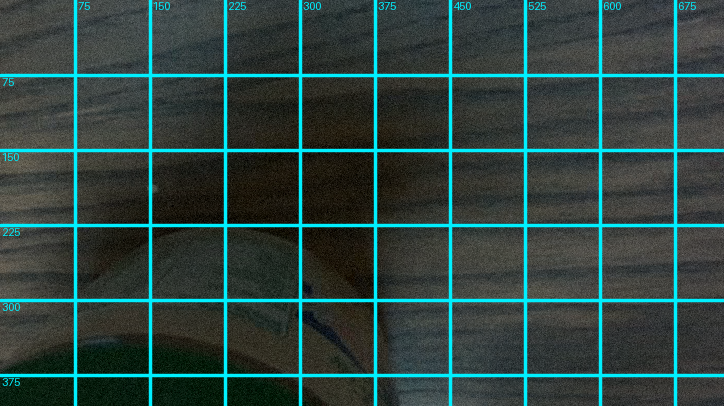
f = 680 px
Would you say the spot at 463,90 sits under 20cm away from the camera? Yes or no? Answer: yes
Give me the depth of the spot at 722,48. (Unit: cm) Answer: 13.1cm
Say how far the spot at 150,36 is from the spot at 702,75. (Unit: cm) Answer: 10.2cm
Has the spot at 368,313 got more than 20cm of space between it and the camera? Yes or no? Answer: no
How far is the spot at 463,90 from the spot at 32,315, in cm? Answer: 10.1cm
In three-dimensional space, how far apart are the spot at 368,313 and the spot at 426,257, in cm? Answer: 1.7cm
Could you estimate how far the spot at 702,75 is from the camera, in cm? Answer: 13.2cm
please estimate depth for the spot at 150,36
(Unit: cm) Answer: 12.6cm
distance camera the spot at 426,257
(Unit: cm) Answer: 13.7cm
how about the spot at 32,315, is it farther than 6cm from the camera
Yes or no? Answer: yes
